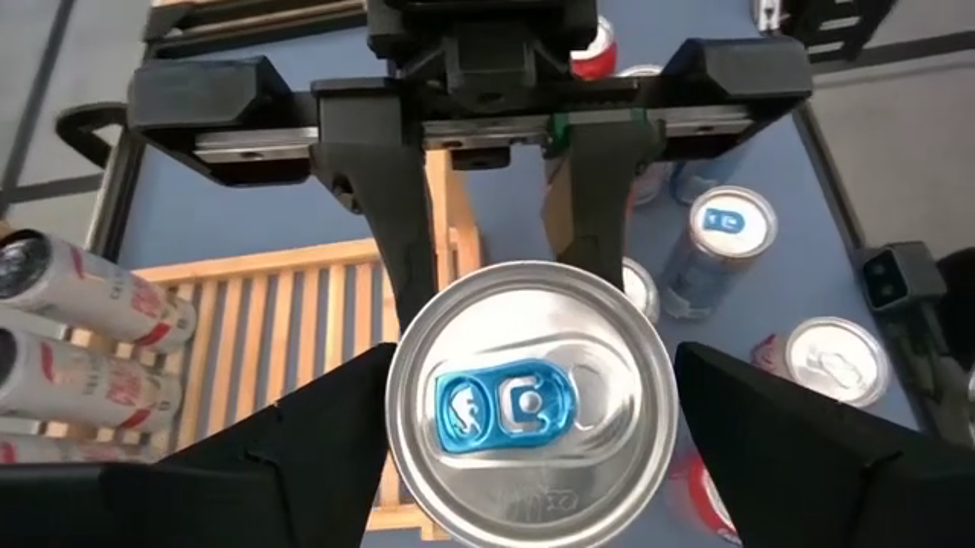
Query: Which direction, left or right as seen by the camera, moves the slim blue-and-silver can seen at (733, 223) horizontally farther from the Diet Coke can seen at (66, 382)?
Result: Right.
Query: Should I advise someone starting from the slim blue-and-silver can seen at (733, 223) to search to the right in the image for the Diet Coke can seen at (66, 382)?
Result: No.
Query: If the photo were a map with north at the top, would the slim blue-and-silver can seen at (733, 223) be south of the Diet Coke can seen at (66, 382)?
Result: No.
